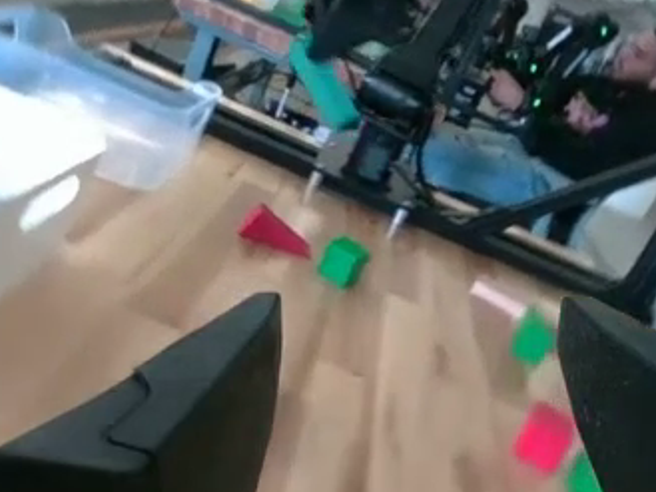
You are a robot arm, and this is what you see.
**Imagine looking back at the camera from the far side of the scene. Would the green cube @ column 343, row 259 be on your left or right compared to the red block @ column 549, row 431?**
right

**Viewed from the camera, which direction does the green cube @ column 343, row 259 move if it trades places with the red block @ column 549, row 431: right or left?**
right

